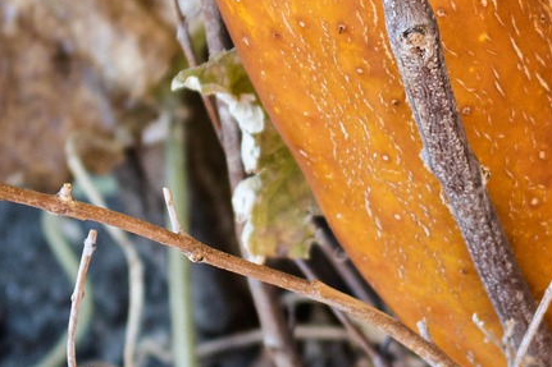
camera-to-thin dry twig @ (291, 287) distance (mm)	482
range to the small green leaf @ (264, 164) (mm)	562
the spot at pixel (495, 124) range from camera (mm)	502
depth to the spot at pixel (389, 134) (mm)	499
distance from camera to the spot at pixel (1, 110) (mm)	721
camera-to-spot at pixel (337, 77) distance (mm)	492
